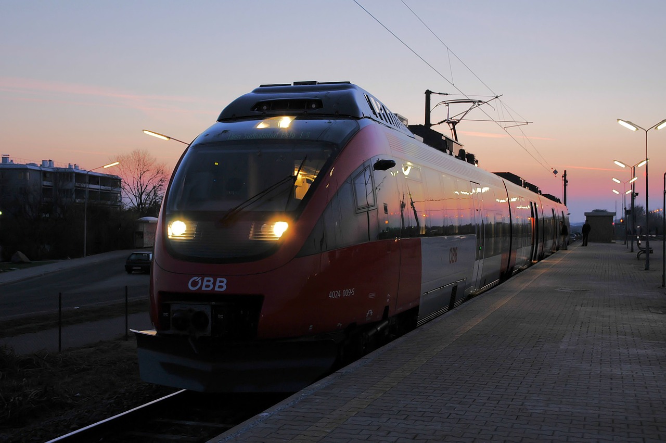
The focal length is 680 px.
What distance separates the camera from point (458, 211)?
1485 cm

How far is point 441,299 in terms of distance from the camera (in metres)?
13.2

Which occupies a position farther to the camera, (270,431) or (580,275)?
(580,275)

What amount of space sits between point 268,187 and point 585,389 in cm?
421

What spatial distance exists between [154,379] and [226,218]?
2.00 metres

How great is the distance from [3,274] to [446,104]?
30.9 metres

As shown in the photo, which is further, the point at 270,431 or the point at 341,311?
the point at 341,311

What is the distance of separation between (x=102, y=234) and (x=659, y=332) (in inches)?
2473

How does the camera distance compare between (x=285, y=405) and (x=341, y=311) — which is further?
(x=341, y=311)

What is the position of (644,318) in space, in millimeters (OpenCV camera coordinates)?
(5832, 1822, 12805)

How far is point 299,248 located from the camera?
7766 millimetres

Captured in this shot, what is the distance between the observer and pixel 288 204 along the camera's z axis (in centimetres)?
808

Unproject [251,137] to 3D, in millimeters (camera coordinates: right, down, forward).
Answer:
(-1081, -1111, 9016)

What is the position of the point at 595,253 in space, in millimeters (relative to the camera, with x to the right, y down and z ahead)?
(16617, 2042, 43281)

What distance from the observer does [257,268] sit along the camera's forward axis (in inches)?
298

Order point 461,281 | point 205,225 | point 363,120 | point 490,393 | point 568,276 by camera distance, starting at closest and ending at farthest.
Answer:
point 490,393, point 205,225, point 363,120, point 461,281, point 568,276

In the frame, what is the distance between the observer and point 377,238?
928cm

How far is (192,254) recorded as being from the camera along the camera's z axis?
789 cm

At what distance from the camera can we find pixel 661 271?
26297 mm

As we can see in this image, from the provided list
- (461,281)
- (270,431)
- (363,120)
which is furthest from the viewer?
(461,281)

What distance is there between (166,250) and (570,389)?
4.73 m

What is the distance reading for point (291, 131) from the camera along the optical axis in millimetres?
9031

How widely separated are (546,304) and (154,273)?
9.76 metres
